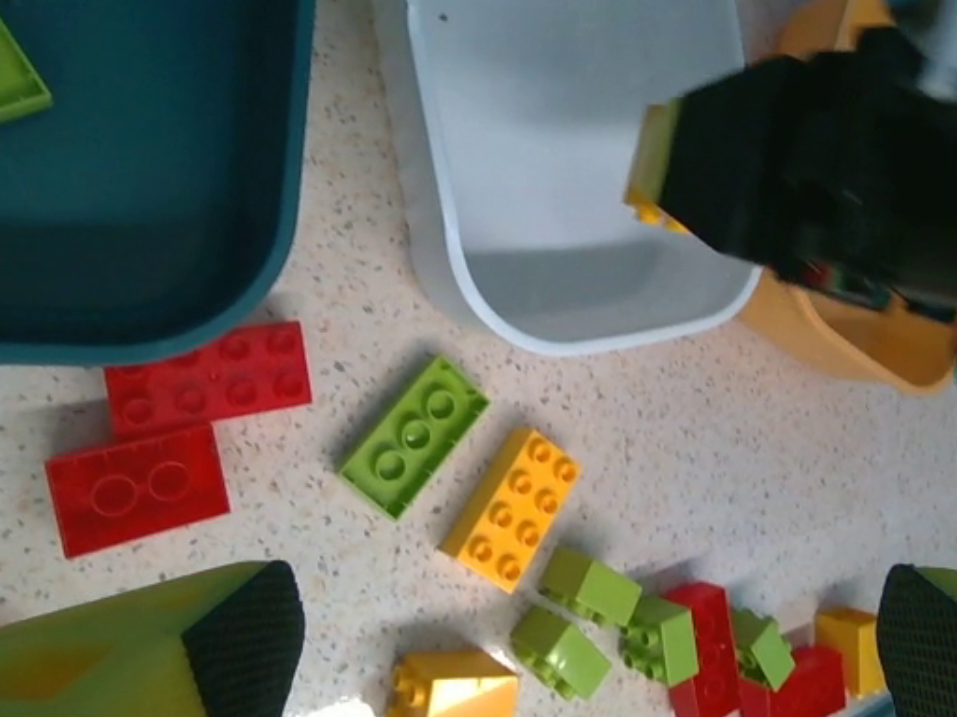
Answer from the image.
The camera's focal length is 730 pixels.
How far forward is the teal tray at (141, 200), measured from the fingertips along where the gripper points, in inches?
about 7.0 inches

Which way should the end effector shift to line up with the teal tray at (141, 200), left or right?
left

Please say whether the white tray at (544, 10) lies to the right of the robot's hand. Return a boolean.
false

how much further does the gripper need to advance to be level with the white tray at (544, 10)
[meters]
about 0.321 meters

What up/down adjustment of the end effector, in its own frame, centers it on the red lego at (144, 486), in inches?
3.1 inches down

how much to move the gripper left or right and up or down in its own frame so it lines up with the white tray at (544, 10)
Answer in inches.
1.0 inches left, then 2.1 inches up

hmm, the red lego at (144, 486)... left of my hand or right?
left

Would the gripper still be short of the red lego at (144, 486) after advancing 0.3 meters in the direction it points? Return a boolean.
false

